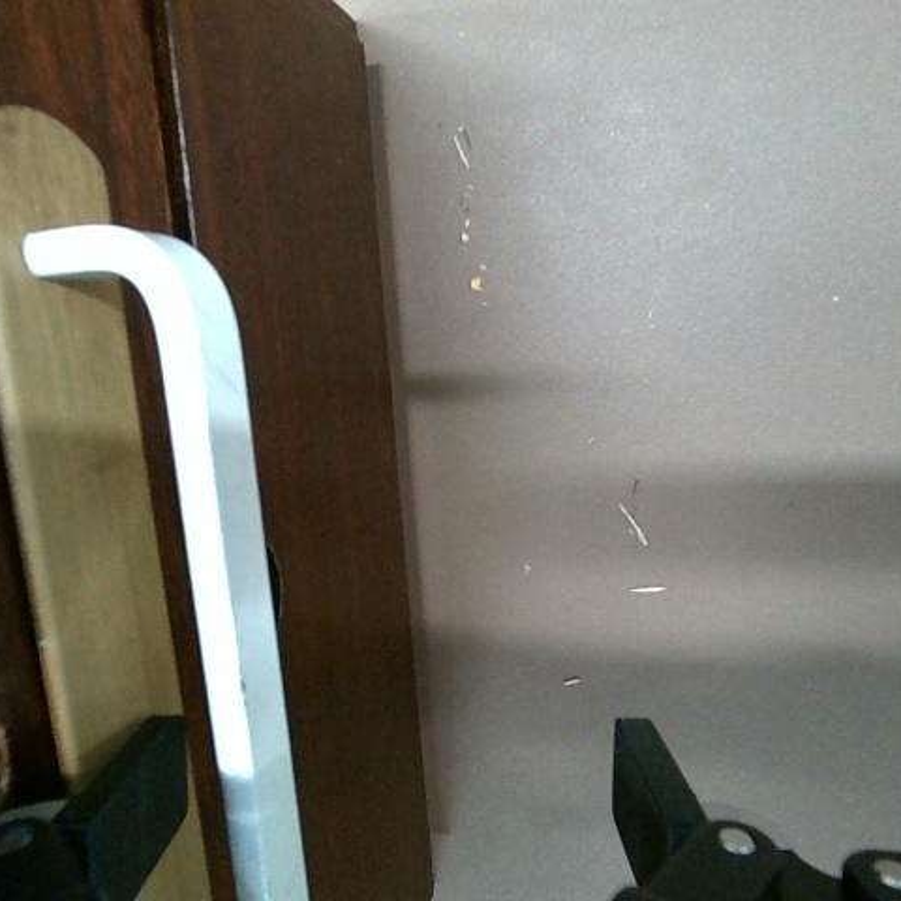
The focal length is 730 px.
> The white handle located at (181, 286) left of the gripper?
Yep.
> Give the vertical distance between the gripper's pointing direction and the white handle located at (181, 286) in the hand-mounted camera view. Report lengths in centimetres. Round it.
Up: 9 cm.
